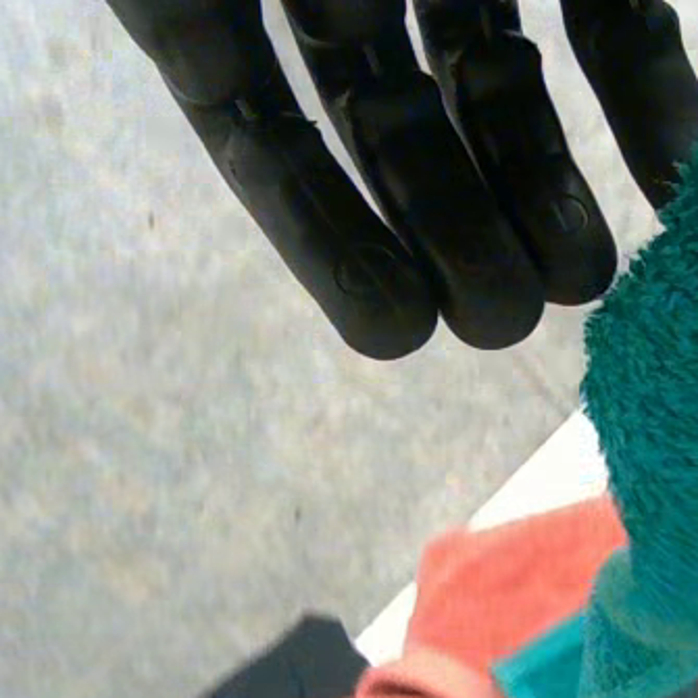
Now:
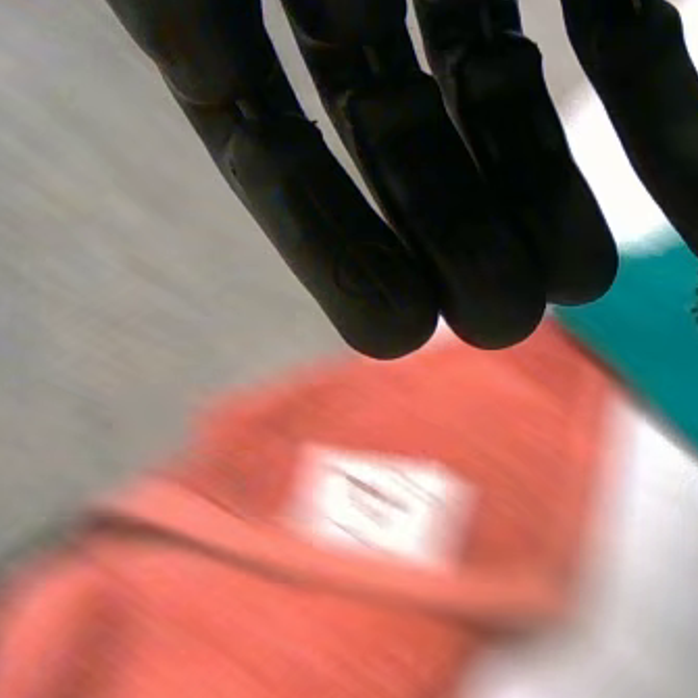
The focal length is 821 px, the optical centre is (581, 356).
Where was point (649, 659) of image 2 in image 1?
out of view
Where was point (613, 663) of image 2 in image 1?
out of view
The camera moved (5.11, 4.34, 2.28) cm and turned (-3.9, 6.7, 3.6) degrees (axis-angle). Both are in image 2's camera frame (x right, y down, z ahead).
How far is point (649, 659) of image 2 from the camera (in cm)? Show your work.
In image 1: out of view, so can't triangulate
Estimated depth ≈ 23.3 cm
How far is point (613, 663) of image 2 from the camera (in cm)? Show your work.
In image 1: out of view, so can't triangulate
Estimated depth ≈ 23.8 cm
